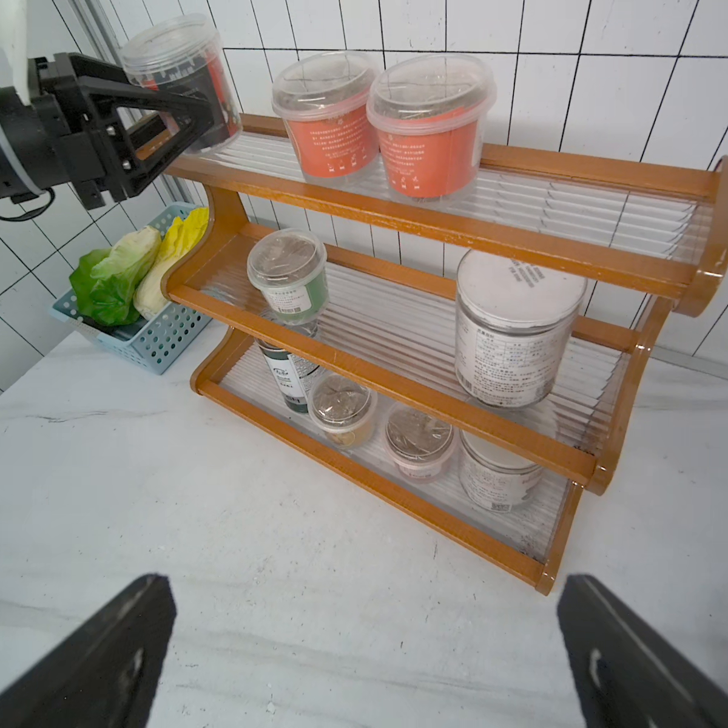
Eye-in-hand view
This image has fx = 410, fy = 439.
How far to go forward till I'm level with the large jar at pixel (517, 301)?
7.6 in.
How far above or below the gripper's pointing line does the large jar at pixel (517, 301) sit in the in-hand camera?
Up 0.1 in.
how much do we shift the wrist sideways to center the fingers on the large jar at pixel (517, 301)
Right 3.8 in.
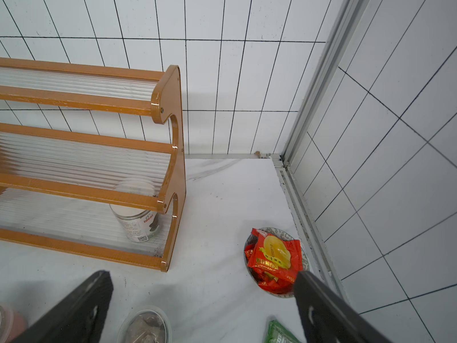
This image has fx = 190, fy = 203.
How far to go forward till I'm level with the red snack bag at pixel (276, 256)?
7.3 in.
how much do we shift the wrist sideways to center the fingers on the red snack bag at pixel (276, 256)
Right 5.2 in.
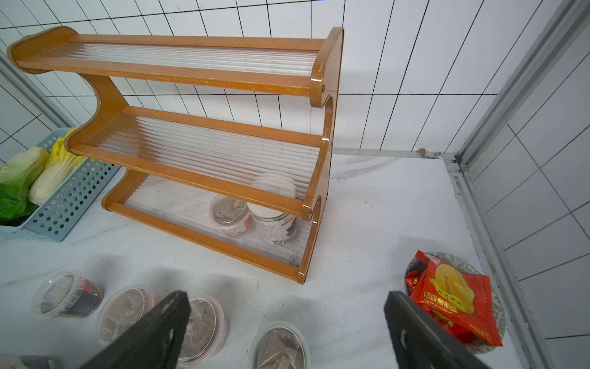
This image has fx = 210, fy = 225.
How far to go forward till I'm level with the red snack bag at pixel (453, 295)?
4.8 in.
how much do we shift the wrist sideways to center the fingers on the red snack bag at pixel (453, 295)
Right 8.7 in.
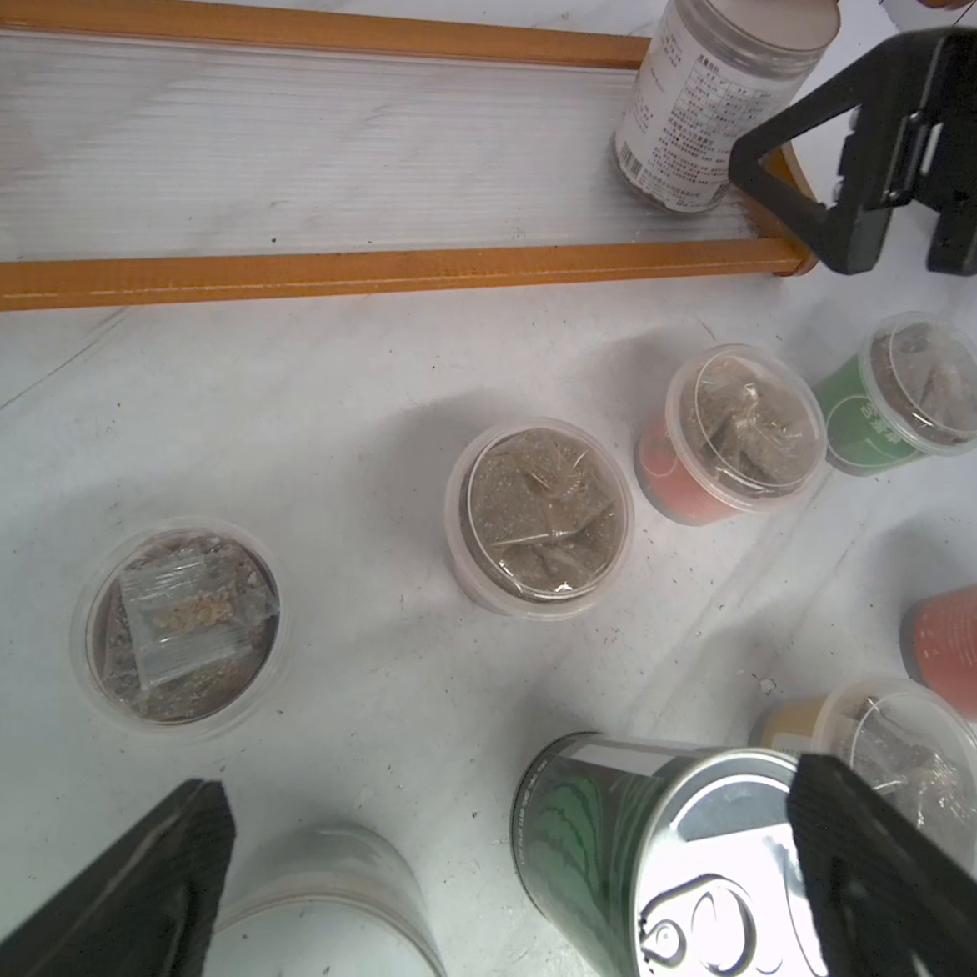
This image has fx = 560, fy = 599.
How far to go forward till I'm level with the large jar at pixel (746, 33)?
10.2 in.
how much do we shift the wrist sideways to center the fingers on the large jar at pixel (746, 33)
Right 5.1 in.
